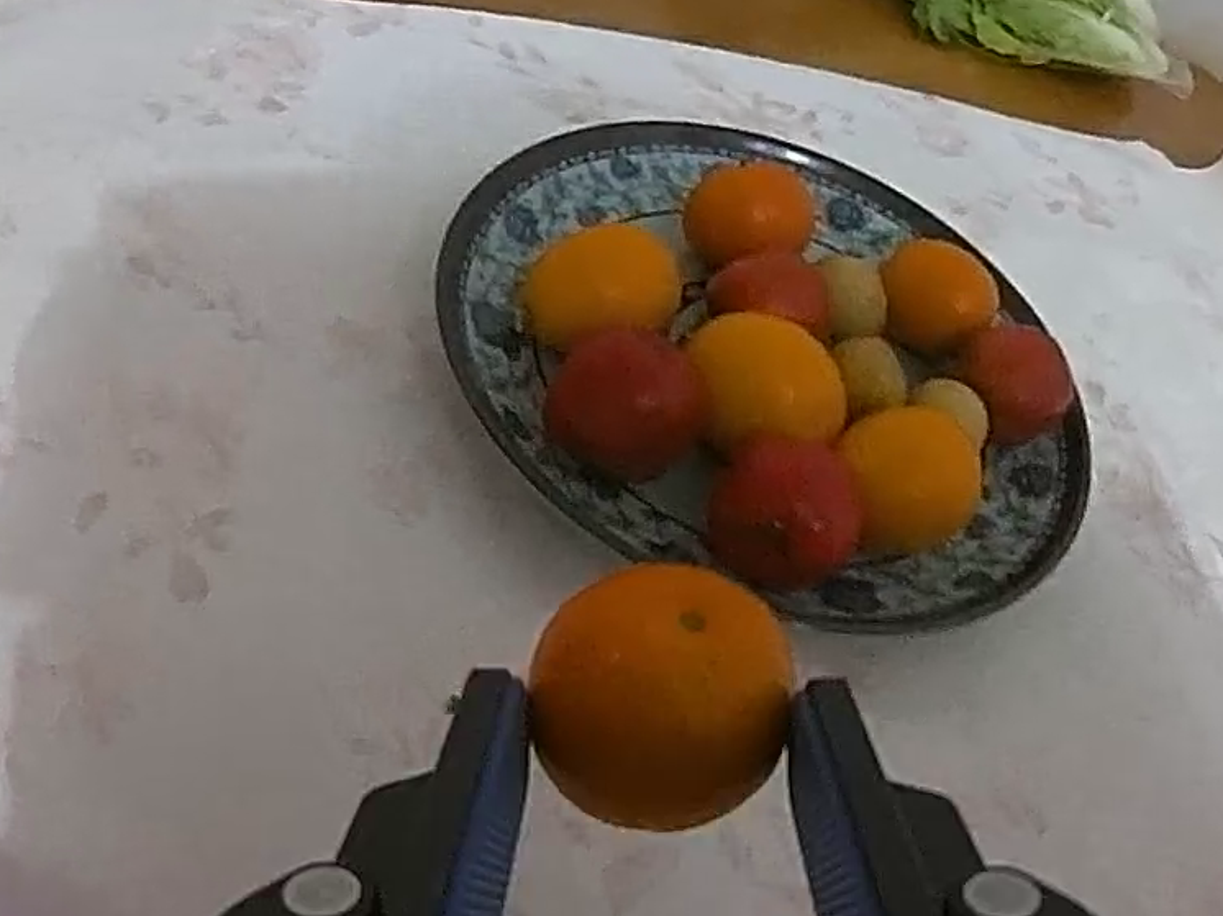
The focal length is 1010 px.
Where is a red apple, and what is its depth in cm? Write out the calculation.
Position in the image: (630, 400)
Endpoints: (561, 365), (697, 441)
Size in the image = √((697 - 561)² + (441 - 365)²) = 156 px
Real size ≈ 3.2 cm
Distance = focal length × real size / size in the image = 1010 × 3.2 / 156 = 20.7 cm
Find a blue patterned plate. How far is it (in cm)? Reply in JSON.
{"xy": [622, 171], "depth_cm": 28.7}
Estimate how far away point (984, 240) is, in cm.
34.1
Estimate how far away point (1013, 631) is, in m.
0.231
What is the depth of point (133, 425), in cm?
20.0
